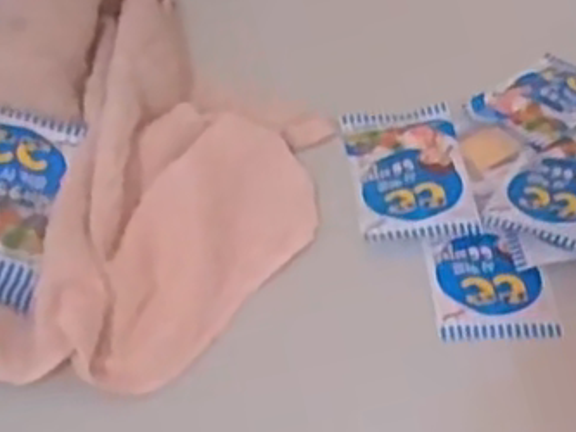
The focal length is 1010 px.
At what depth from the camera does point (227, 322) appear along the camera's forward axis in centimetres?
49.6

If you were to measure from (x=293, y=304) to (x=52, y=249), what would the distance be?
11.9 centimetres

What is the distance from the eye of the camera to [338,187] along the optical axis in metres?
0.553

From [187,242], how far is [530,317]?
17.8cm

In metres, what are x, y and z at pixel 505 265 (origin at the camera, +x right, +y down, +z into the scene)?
(0.114, 0.026, 0.518)

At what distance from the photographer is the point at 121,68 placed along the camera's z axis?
553mm

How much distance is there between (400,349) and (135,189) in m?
0.161

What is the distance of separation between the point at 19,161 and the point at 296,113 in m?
0.164

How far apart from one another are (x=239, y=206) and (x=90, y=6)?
15.5 centimetres

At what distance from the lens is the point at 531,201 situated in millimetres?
536

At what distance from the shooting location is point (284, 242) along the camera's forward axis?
52.4cm

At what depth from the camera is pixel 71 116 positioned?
0.563 meters

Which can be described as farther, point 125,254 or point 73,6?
point 73,6

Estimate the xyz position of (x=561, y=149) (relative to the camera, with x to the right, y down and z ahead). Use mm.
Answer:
(156, -38, 564)

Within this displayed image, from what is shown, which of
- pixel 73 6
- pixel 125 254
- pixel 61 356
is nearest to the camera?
pixel 61 356

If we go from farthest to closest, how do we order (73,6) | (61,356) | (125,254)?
1. (73,6)
2. (125,254)
3. (61,356)

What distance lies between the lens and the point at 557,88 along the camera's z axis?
604 millimetres

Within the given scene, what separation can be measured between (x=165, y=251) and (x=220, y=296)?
0.036m

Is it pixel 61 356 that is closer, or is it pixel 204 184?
pixel 61 356

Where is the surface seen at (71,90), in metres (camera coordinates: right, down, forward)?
(-0.118, -0.069, 0.566)

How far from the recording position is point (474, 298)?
506 mm

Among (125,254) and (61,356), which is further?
(125,254)

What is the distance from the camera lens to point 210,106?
576 millimetres
